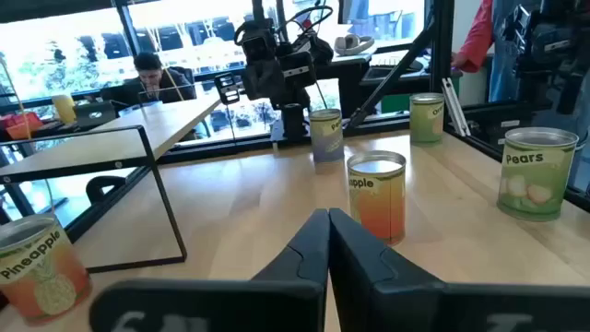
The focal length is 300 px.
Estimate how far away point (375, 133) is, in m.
0.757
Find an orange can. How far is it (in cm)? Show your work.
Location: (34, 267)
Edges: (11, 222), (62, 314)
Span in pixels = sqrt((62 - 11)^2 + (314 - 222)^2) = 105 px
Physical span ≈ 11.4 cm
Distance from the camera = focal length * physical span / span in pixels = 300 * 11.4 / 105 = 32.6 cm
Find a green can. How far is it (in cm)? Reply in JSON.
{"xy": [536, 173], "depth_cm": 34.0}
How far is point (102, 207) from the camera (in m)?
0.545
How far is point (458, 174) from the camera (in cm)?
49.6
